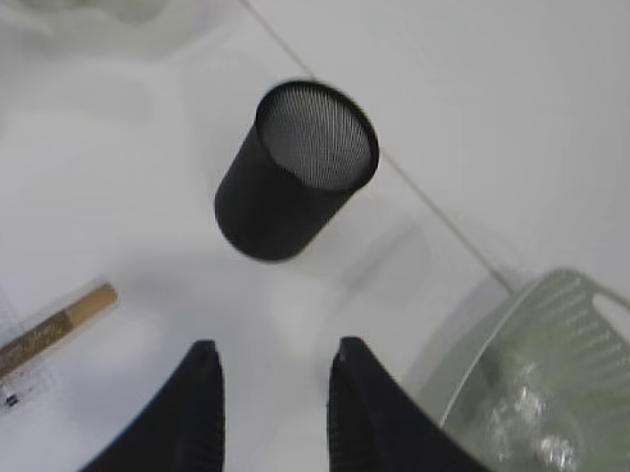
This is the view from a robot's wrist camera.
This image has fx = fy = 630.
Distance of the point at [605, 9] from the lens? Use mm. About 788 millimeters from the camera.
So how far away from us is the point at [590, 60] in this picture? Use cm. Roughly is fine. About 73 centimeters.
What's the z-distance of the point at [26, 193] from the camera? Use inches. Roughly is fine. I'd say 16 inches.
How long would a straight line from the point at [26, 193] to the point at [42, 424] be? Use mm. Best guess: 148 millimeters.
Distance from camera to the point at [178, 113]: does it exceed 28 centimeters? yes
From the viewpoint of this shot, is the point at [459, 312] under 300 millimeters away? no
